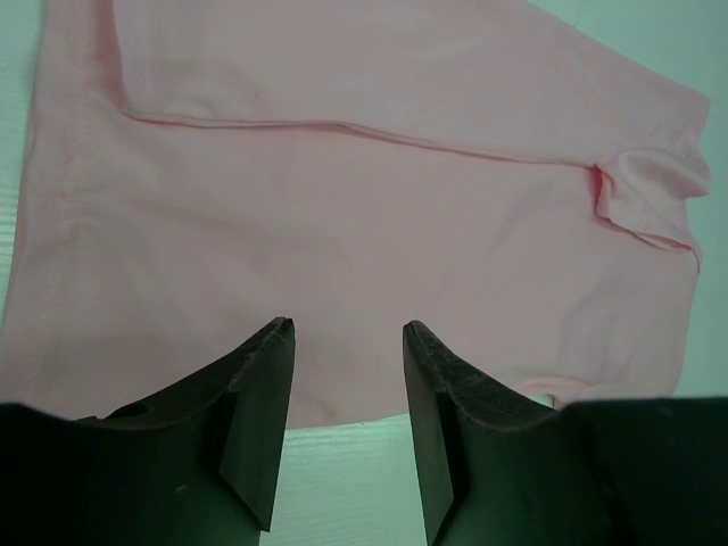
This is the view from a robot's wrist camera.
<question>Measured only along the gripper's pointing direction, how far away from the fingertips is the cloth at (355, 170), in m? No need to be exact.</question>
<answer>0.14 meters</answer>
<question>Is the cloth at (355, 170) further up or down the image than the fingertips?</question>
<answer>up</answer>
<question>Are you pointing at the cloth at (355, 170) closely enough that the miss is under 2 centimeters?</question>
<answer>no</answer>
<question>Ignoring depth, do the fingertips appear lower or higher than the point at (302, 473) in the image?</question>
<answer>higher</answer>
